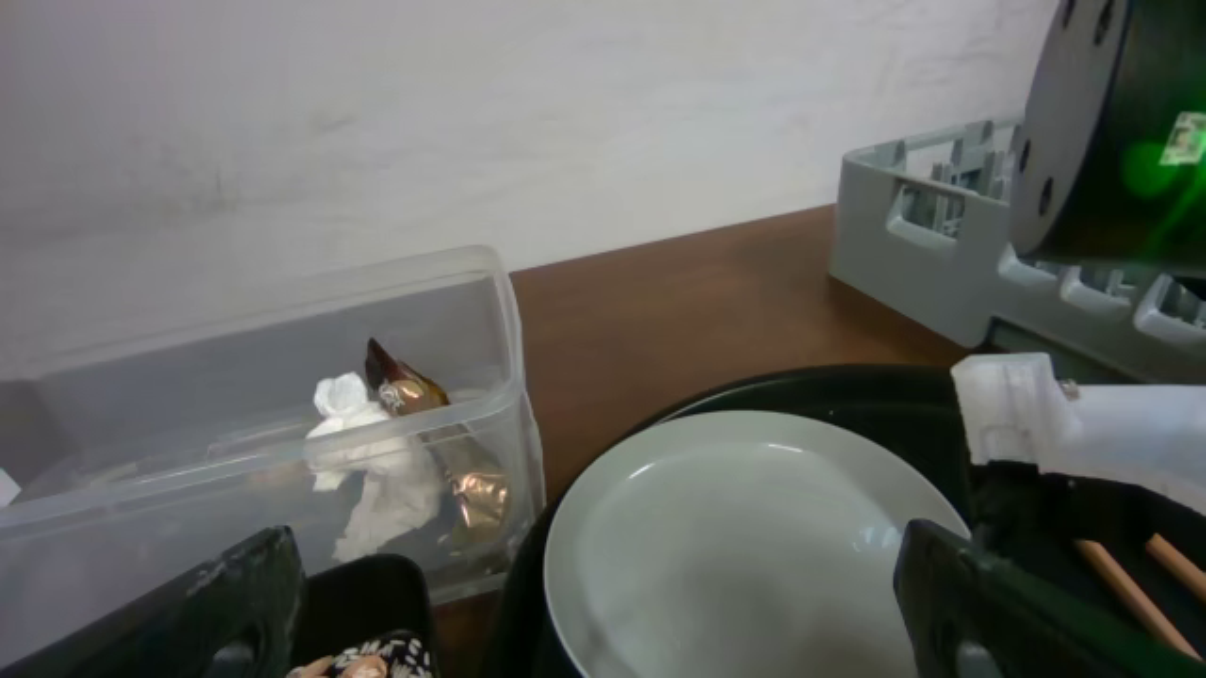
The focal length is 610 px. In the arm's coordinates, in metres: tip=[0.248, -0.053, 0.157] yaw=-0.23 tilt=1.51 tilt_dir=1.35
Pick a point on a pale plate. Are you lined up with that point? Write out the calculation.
Pale plate: at (730, 520)
Spot straight below the gripper: below the picture
Offset right in the picture ≈ 0.046 m
Offset up in the picture ≈ 0.159 m
Picture right, in the arm's axes = (cos(yaw), sin(yaw)) = (cos(-0.23), sin(-0.23)) = (0.974, -0.228)
Picture up, in the arm's axes = (-sin(yaw), cos(yaw)) = (0.228, 0.974)
Move = offset right · picture right + offset up · picture up = 0.046 · (0.974, -0.228) + 0.159 · (0.228, 0.974) = (0.081, 0.144) m
Target = tip + move = (0.248, -0.053) + (0.081, 0.144) = (0.329, 0.091) m
Distance to move = √(0.081² + 0.144²) = 0.165 m
Lined up (within 0.02 m)? 0.165 ≥ 0.02, so no
